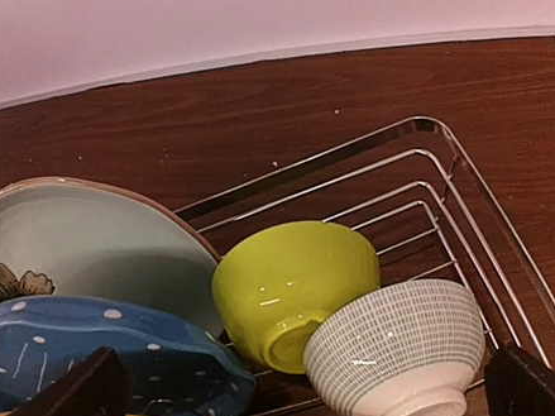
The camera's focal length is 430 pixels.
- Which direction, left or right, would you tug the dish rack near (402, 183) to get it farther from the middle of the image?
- right
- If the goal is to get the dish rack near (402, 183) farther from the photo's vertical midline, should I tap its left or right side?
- left
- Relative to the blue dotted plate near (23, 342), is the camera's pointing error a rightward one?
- yes
